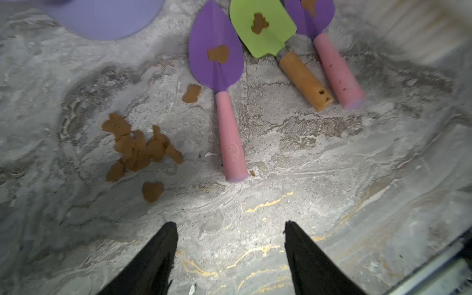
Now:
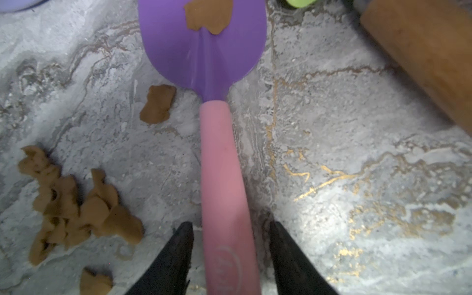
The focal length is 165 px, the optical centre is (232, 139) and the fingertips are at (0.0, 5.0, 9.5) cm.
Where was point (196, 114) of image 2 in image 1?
[211, 99]
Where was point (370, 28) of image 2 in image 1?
[282, 68]
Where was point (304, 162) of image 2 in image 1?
[261, 120]
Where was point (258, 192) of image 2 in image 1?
[241, 134]
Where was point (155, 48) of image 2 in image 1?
[194, 67]
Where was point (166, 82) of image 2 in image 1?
[196, 83]
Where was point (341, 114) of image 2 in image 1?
[274, 101]
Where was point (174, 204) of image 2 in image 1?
[200, 143]
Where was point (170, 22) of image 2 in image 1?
[201, 57]
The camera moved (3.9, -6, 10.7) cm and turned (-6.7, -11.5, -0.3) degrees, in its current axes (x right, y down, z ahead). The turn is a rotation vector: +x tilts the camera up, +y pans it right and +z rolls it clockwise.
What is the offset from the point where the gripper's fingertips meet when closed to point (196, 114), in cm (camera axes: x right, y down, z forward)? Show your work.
Match in image 1: (211, 99)
Lens distortion: small
Without the rotation = (211, 99) rotated by (6.7, 11.5, 0.3) degrees = (244, 78)
Parallax in x = 244 - 196 = 48 px
Pixels from centre = 244 - 232 = 12 px
Depth = (focal length * move right - pixels from centre * move ahead) / parallax = (165 * 3.9 - 12 * 10.7) / 48 = (643.5 - 128.4) / 48 = 515.1 / 48 = 10.7 cm
Right of the camera = (x - centre x) * depth / focal length = (196 - 232) * 10.7 / 165 = -2.3 cm
Down from the camera = (y - centre y) * depth / focal length = (114 - 139) * 10.7 / 165 = -1.6 cm
From the fingertips = (right, down, depth) - fingertips = (-2.3, -1.6, 10.7) - (0.0, 5.0, 9.5) = (-2.3, -6.6, 1.2) cm
Would closing now pinch that exact spot? no
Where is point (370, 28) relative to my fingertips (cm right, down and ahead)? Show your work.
Match in image 1: (282, 68)
Lens distortion: small
Without the rotation = (282, 68) rotated by (6.7, 11.5, 0.3) degrees = (326, 36)
Parallax in x = 326 - 370 = -44 px
Pixels from centre = 326 - 232 = 94 px
Depth = (focal length * move right - pixels from centre * move ahead) / parallax = (165 * 3.9 - 94 * 10.7) / (-44) = (643.5 - 1005.8) / (-44) = -362.3 / (-44) = 8.2 cm
Right of the camera ~ 6.9 cm
Down from the camera ~ -5.1 cm
From the fingertips = (right, down, depth) - fingertips = (6.9, -5.1, 8.2) - (0.0, 5.0, 9.5) = (6.9, -10.1, -1.3) cm
Would closing now pinch that exact spot? no
